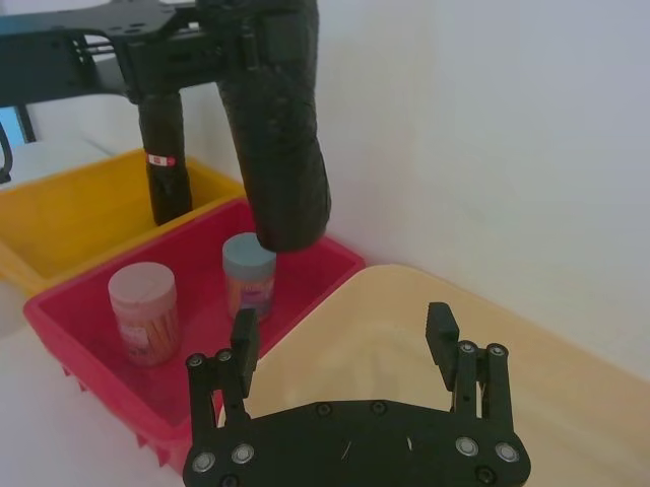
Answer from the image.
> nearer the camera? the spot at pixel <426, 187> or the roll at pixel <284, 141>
The roll at pixel <284, 141>.
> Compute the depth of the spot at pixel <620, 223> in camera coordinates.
27.5 centimeters.
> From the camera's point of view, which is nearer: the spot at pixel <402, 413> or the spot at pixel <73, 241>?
The spot at pixel <402, 413>.
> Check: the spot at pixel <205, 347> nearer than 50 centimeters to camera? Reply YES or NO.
YES.
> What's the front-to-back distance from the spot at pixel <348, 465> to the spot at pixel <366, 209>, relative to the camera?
29.8 centimeters.
